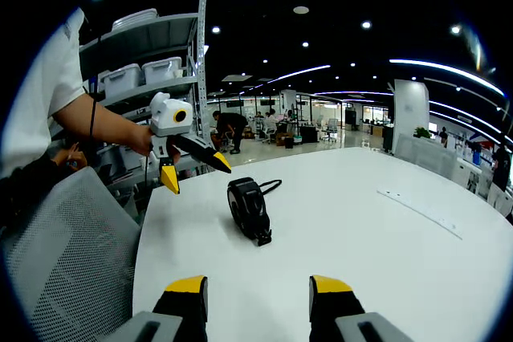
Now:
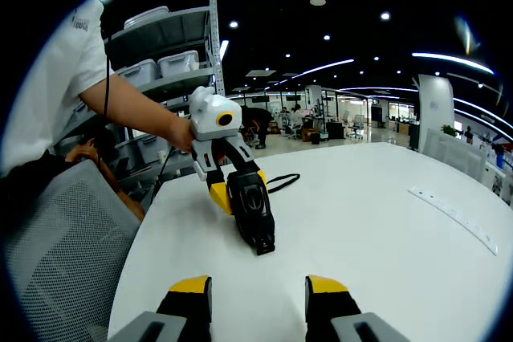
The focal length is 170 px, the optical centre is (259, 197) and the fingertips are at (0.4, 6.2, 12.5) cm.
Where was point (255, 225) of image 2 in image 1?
[254, 223]
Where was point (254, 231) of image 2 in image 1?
[253, 228]
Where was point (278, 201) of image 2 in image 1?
[268, 203]
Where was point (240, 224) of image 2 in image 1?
[242, 223]
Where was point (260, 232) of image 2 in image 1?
[259, 229]
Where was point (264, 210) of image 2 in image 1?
[261, 211]
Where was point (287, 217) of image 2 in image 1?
[274, 219]
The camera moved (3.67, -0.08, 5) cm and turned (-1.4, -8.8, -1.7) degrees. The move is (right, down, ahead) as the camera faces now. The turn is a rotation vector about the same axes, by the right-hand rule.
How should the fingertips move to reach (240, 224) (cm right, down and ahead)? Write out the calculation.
Match in image 1: (242, 223)
Lens distortion: small
With the camera's turn undone = (242, 223) rotated by (1.4, 8.8, 1.7) degrees = (267, 219)
Disparity in x = 267 - 240 = 27 px
Pixels from centre = 267 - 259 = 8 px
Depth = (focal length * move right - pixels from centre * move ahead) / disparity = (170 * 3.67 - 8 * 5) / 27 = (623.9 - 40) / 27 = 583.9 / 27 = 21.6 cm
Right of the camera = (x - centre x) * depth / focal length = (240 - 259) * 21.6 / 170 = -2.4 cm
Down from the camera = (y - centre y) * depth / focal length = (224 - 197) * 21.6 / 170 = 3.4 cm
Offset = (right, down, depth) - fingertips = (-2.4, 3.4, 21.6) - (0.4, 6.2, 12.5) = (-2.8, -2.8, 9.1) cm
Is that point where the fingertips would close? no
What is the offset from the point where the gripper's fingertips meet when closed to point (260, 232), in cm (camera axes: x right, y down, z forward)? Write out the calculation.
Match in image 1: (259, 229)
Lens distortion: small
With the camera's turn undone = (259, 229) rotated by (1.4, 8.8, 1.7) degrees = (284, 225)
Disparity in x = 284 - 260 = 24 px
Pixels from centre = 284 - 259 = 25 px
Depth = (focal length * move right - pixels from centre * move ahead) / disparity = (170 * 3.67 - 25 * 5) / 24 = (623.9 - 125) / 24 = 498.9 / 24 = 20.8 cm
Right of the camera = (x - centre x) * depth / focal length = (260 - 259) * 20.8 / 170 = 0.1 cm
Down from the camera = (y - centre y) * depth / focal length = (232 - 197) * 20.8 / 170 = 4.3 cm
Offset = (right, down, depth) - fingertips = (0.1, 4.3, 20.8) - (0.4, 6.2, 12.5) = (-0.3, -1.9, 8.3) cm
Is that point where the fingertips would close? no
